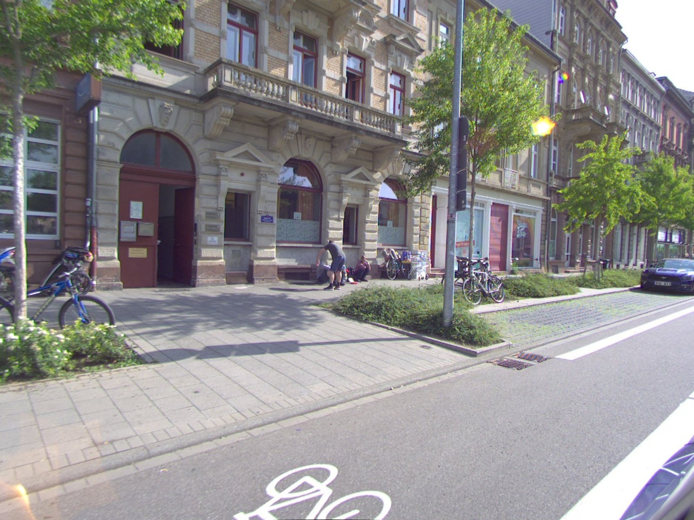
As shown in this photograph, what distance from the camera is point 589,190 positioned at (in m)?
18.5

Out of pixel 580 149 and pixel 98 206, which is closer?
pixel 98 206

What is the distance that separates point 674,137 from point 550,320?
47986 mm

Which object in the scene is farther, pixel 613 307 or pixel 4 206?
pixel 613 307

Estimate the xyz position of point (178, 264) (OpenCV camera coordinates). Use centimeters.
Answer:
(-489, 13, 1224)

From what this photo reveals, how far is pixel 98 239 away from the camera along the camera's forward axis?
976cm

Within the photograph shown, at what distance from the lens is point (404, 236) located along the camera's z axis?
17.7m

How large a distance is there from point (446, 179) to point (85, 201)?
46.1 feet

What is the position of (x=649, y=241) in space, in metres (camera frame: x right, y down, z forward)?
(27.40, -1.67, 40.32)

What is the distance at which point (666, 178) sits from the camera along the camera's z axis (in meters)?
25.0

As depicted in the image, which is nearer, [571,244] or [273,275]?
[273,275]

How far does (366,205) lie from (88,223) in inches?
356

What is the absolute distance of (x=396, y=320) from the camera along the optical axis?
322 inches

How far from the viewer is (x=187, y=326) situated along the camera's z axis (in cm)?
681

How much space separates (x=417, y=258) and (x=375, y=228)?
2.37 m

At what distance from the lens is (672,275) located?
17989 millimetres

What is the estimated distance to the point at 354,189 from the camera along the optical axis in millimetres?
15229

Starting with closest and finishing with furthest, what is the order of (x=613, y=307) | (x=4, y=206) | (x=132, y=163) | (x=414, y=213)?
1. (x=4, y=206)
2. (x=132, y=163)
3. (x=613, y=307)
4. (x=414, y=213)

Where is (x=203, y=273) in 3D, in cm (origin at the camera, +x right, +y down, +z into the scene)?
(-391, 35, 1156)

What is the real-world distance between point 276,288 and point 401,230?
25.4 ft

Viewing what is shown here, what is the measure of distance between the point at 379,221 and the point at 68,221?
12488 millimetres

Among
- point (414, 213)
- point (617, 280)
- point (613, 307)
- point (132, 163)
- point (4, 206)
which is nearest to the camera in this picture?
point (4, 206)

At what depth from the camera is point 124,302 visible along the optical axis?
838 centimetres
